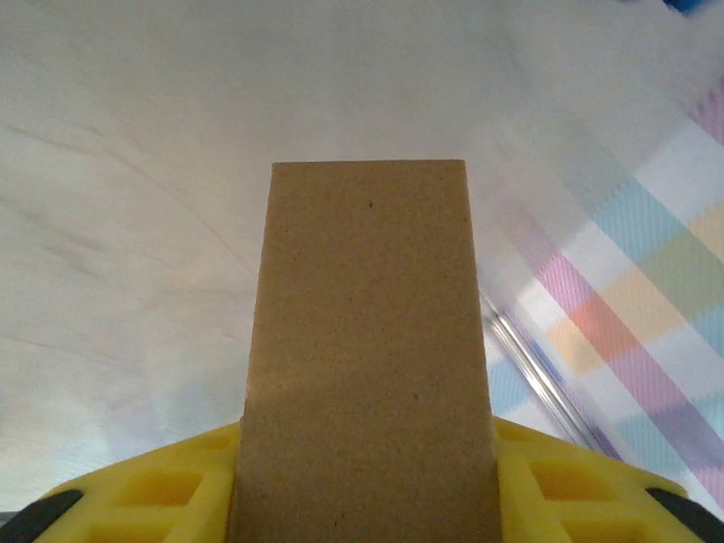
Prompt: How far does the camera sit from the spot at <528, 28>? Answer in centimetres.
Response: 19.7cm.

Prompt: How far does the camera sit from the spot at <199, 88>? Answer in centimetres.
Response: 14.0cm.

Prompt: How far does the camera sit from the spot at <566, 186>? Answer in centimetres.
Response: 41.5cm.

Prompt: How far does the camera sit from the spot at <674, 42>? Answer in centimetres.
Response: 27.9cm.

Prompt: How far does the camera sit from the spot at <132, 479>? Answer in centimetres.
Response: 6.4cm.

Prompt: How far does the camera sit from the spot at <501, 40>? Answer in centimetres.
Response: 19.4cm.

